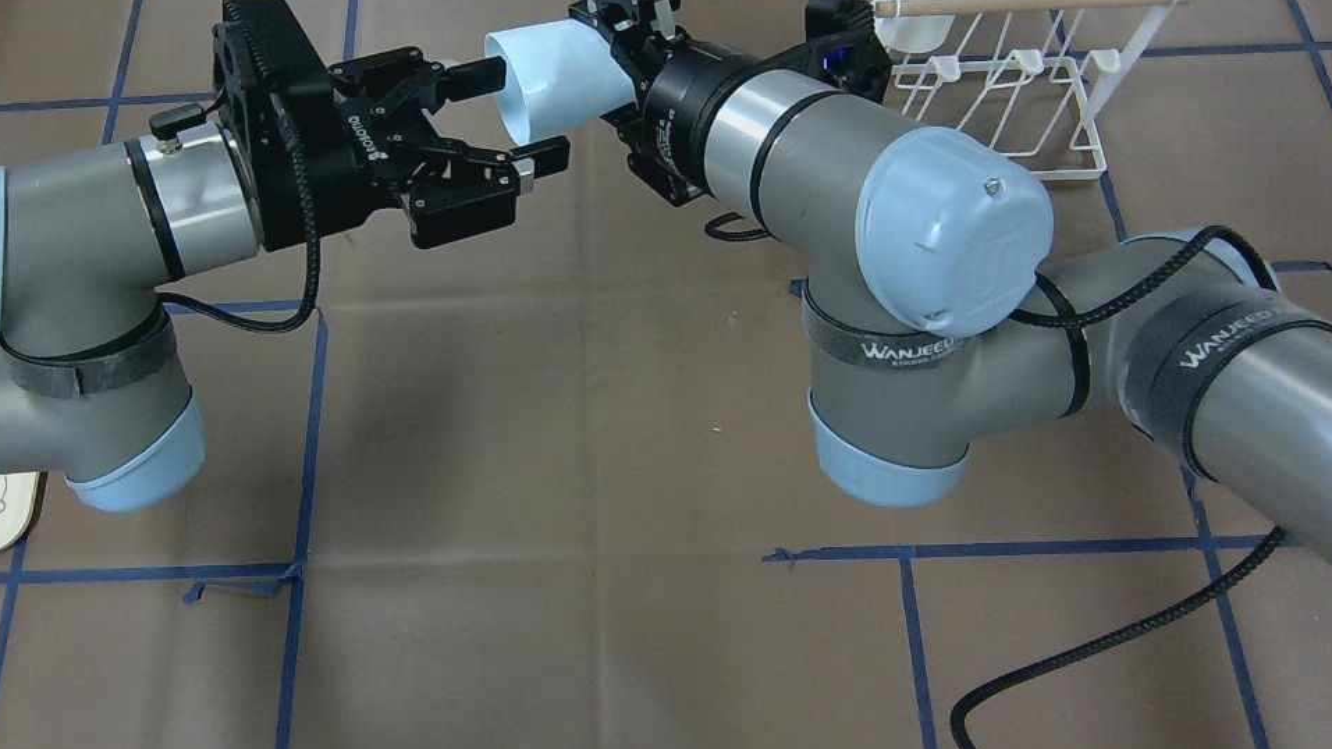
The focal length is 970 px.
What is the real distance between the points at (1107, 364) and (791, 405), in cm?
38.9
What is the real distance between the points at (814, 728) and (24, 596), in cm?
64.1
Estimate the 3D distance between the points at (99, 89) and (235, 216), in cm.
63.9
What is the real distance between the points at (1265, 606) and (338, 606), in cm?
72.1
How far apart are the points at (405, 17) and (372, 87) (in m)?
0.482
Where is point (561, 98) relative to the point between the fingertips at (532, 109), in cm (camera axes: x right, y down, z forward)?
1.7, -0.8, 0.7
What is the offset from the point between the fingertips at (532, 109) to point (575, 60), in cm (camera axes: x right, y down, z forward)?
2.6, -3.1, 0.5
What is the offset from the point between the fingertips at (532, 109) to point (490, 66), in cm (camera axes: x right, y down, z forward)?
-2.7, -3.1, 2.0
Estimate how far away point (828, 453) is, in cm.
48.7
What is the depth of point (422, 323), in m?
0.878
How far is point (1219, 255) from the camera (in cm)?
45.9
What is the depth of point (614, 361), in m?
0.856
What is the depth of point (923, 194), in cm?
37.8
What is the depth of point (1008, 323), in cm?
45.4
